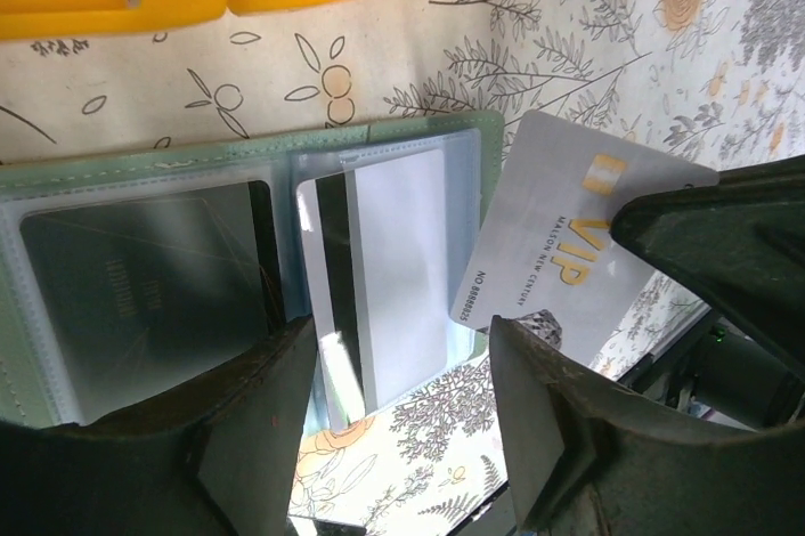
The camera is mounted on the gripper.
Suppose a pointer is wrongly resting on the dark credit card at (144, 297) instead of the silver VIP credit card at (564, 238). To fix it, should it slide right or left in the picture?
right

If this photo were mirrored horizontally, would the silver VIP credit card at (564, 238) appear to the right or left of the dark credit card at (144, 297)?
left

